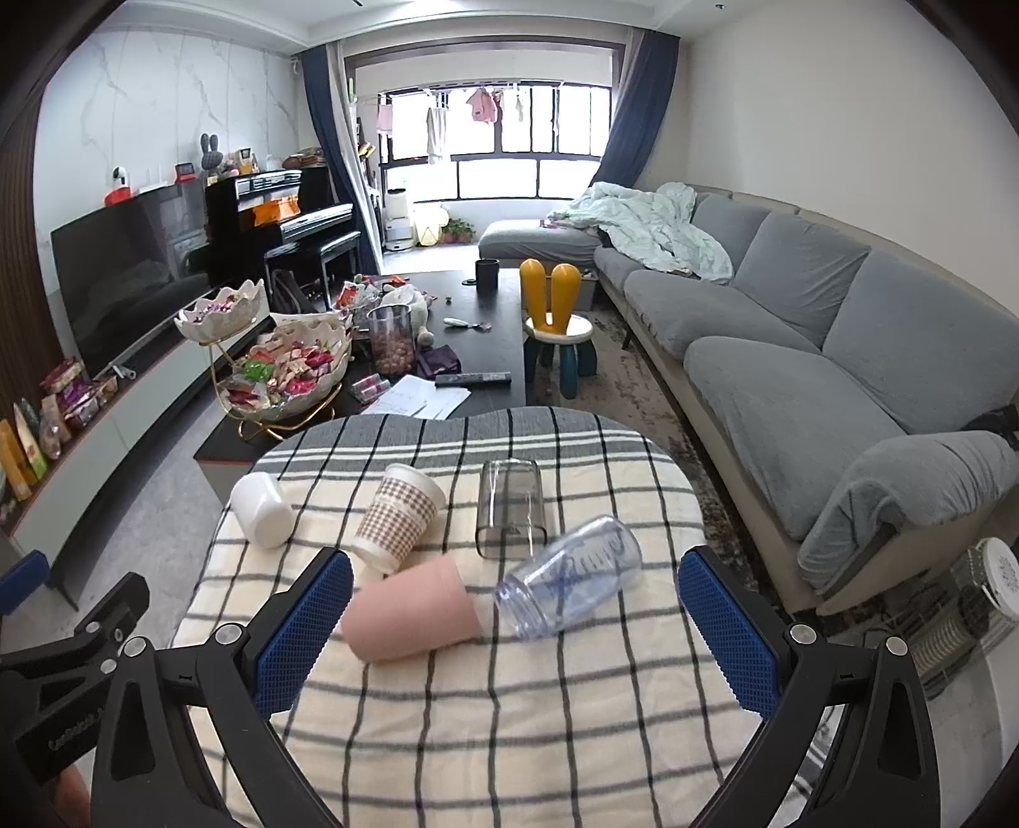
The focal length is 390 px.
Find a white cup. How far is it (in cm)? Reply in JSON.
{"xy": [267, 518], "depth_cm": 35.1}
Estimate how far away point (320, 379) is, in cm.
70.0
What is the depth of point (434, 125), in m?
3.16
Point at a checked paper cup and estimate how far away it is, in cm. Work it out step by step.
Location: (408, 499)
Edge pixels: (370, 505), (422, 533)
Size in pixels = sqrt((422 - 370)^2 + (533 - 505)^2) = 59 px
Real size ≈ 5.7 cm
Depth = focal length * real size / size in pixels = 390 * 5.7 / 59 = 37.7 cm
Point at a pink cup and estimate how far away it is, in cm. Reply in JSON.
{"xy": [419, 611], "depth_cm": 27.4}
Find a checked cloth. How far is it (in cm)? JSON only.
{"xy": [613, 723], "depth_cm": 25.0}
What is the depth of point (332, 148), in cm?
237.1
